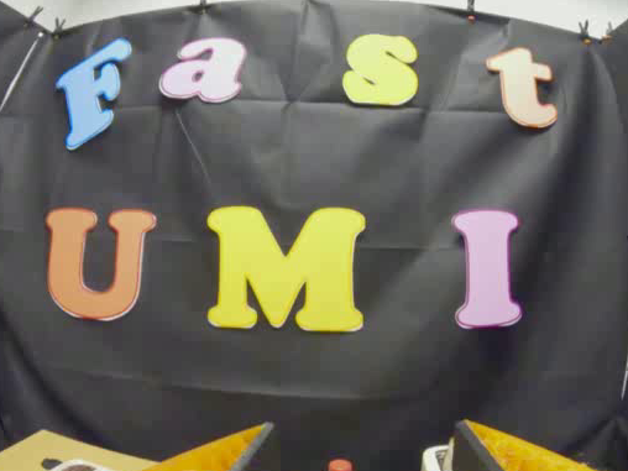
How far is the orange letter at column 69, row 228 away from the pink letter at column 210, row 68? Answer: 57.9 cm
